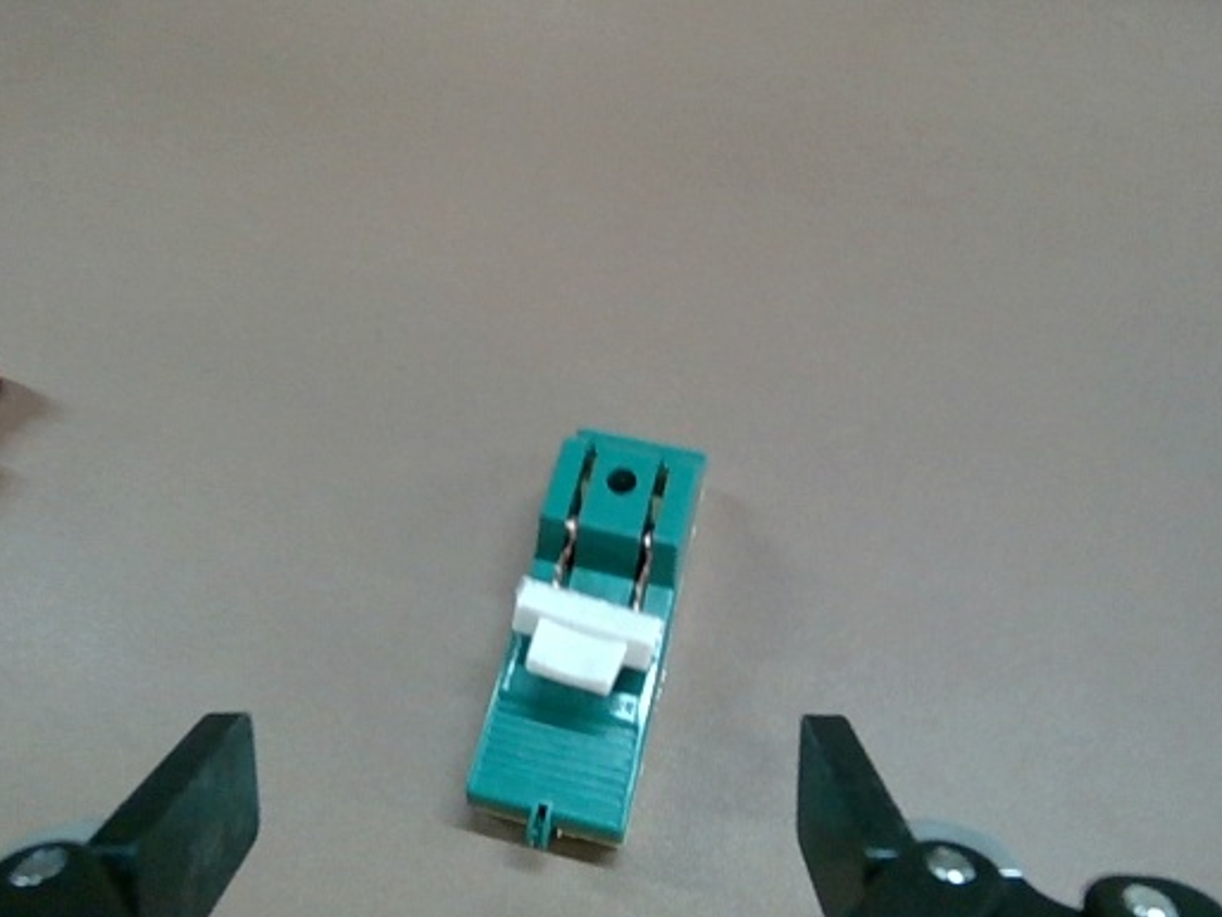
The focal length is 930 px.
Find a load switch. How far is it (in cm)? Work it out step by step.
Location: (591, 644)
Edges: (536, 846), (638, 439)
Size in pixels = √((638 − 536)² + (846 − 439)²) = 420 px
True size ≈ 11.5 cm
Distance = focal length × true size / size in pixels = 930 × 11.5 / 420 = 25.5 cm
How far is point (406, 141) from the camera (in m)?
0.41
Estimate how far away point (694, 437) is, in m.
0.33
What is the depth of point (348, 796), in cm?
26.6
